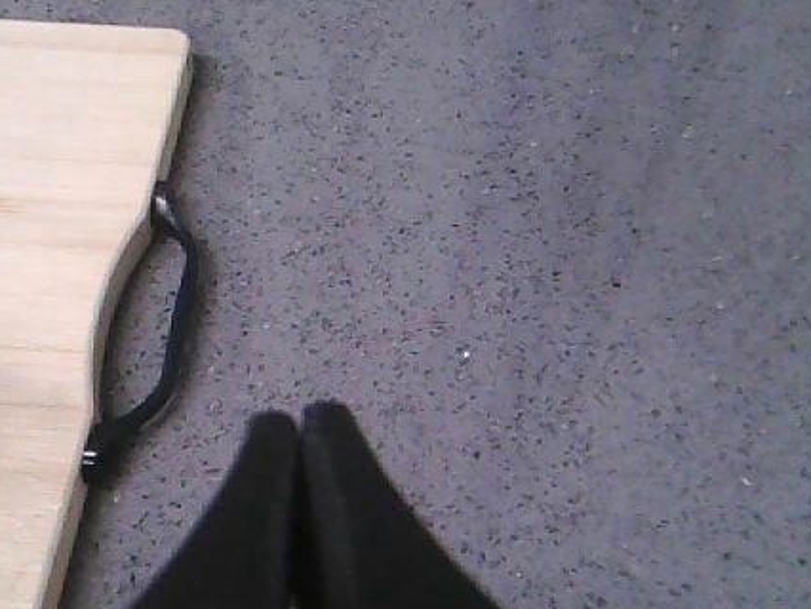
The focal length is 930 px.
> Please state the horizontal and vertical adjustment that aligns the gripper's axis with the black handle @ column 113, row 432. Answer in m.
The gripper should go 0.057 m to the left and 0.085 m down.
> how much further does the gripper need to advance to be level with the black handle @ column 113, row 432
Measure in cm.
It's 14.1 cm.
